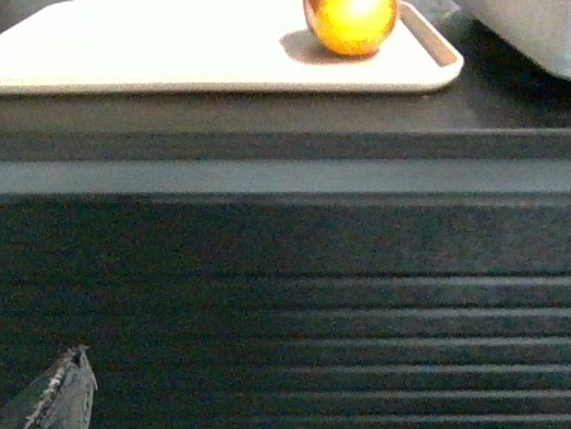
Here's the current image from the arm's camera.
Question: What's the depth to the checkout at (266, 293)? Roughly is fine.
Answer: 0.34m.

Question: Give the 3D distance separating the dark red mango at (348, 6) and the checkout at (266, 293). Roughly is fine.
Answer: 0.19m.

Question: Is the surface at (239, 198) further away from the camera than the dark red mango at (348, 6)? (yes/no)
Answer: No.

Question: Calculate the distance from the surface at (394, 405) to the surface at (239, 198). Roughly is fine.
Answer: 0.17m.

